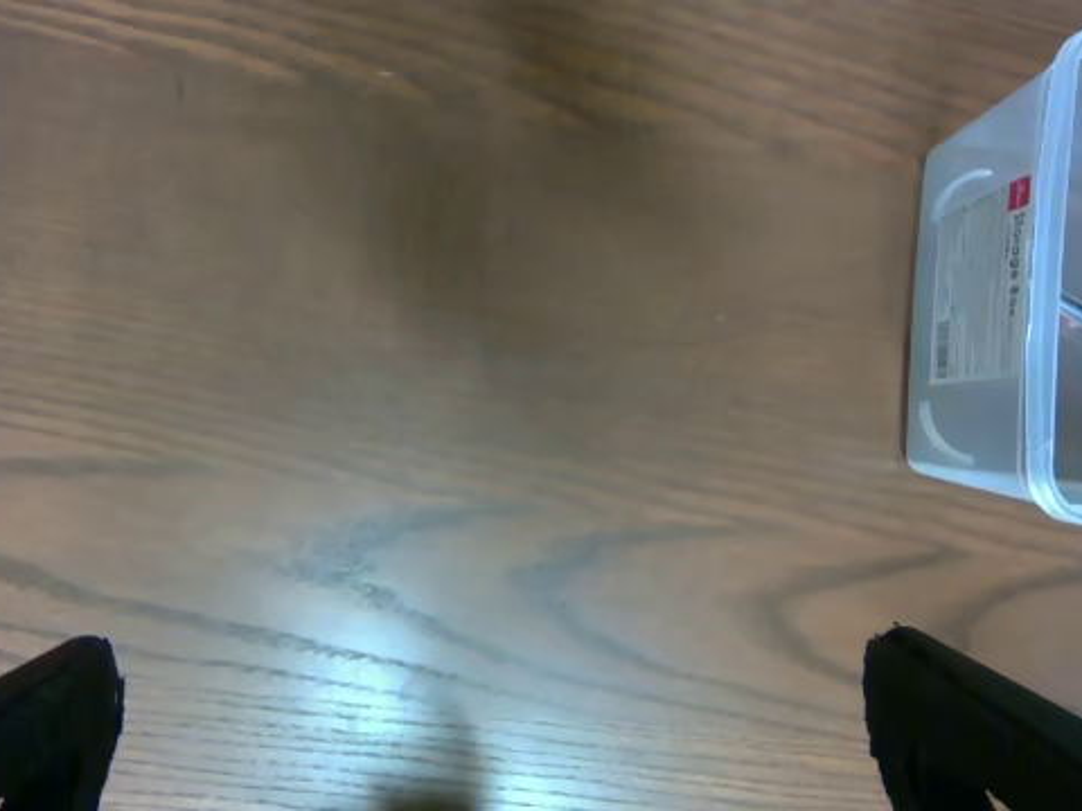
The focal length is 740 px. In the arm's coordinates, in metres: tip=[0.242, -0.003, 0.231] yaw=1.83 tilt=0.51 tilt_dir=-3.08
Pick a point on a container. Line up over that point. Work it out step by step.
Container: at (992, 305)
Going straight down, the gripper lands at: (457, 501)
Gap right in the picture ≈ 0.213 m
Gap up in the picture ≈ 0.084 m
Picture right, in the arm's axes = (cos(yaw), sin(yaw)) = (cos(1.83), sin(1.83)) = (-0.256, 0.967)
Picture up, in the arm's axes = (-sin(yaw), cos(yaw)) = (-0.967, -0.256)
Move = gap right × picture right + gap up × picture up = 0.213 × (-0.256, 0.967) + 0.084 × (-0.967, -0.256) = (-0.136, 0.184) m
New position = tip + move = (0.242, -0.003) + (-0.136, 0.184) = (0.106, 0.181) m
Distance to move = √((-0.136)² + 0.184²) = 0.229 m
Already lined up (within 0.02 m)? 0.229 ≥ 0.02, so no
